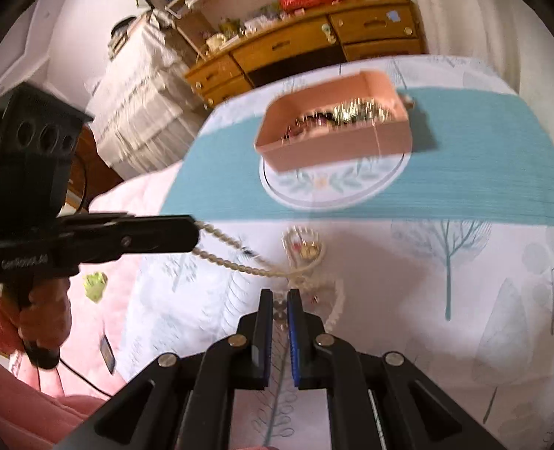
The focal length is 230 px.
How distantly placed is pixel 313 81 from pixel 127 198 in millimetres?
990

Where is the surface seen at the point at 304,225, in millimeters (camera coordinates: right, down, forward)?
(27, 1, 227)

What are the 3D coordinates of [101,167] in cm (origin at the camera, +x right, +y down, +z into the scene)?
(-252.4, -86.7, 246.4)

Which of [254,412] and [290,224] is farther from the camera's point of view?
[290,224]

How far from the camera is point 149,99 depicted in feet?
3.512

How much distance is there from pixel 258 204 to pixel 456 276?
0.225m

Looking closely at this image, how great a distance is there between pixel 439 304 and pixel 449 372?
0.184 ft

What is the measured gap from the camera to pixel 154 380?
0.165ft

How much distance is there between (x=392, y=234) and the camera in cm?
17.8

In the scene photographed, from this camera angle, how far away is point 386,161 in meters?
0.216

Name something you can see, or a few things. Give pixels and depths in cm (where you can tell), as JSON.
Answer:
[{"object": "gold pendant", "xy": [307, 250], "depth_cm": 20.6}, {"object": "pearl necklace", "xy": [237, 268]}, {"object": "pink box", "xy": [337, 144], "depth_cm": 22.0}]

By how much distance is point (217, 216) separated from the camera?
302mm

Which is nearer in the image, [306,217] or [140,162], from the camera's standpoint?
[306,217]

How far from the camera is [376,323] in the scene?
15.1cm

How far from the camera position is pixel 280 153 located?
247 millimetres

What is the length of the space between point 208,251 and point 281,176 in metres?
0.131

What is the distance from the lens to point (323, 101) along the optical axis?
0.297 m

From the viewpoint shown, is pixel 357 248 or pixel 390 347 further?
pixel 357 248
